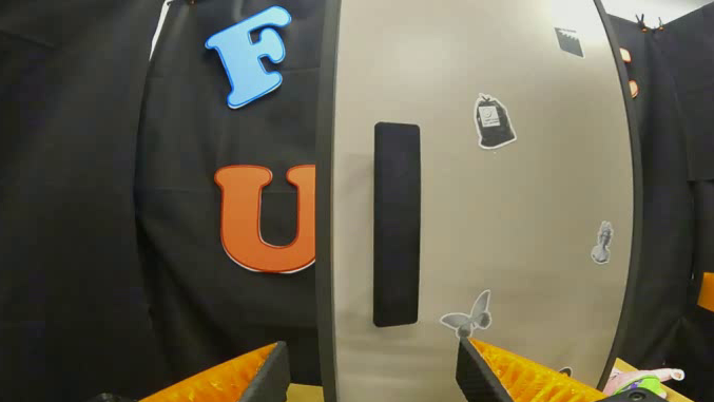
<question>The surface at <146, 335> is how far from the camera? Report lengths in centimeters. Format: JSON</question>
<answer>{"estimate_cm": 37.9}</answer>
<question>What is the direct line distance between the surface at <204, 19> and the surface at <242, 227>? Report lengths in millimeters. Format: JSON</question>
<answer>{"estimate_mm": 375}</answer>
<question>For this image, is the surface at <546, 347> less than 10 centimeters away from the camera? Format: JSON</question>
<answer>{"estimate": false}</answer>
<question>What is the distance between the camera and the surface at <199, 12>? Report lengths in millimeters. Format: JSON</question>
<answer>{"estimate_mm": 422}</answer>
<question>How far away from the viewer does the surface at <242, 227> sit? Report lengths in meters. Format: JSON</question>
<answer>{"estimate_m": 0.392}</answer>
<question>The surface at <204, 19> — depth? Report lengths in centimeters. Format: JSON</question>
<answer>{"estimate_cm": 42.1}</answer>
